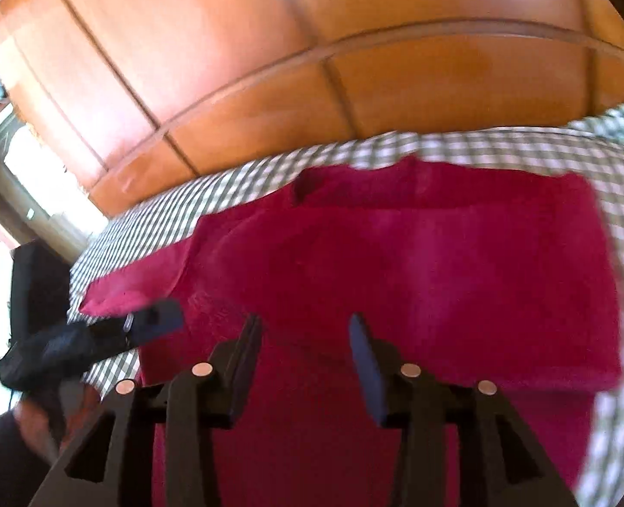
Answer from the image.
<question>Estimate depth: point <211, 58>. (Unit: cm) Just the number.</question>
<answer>30.9</answer>
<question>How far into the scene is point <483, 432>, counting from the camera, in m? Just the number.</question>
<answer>0.048</answer>
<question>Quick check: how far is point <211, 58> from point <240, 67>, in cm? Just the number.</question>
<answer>5.0</answer>
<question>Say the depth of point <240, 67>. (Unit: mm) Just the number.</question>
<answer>328</answer>
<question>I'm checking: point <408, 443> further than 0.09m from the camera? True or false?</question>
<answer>False</answer>
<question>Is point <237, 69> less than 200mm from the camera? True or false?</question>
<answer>False</answer>
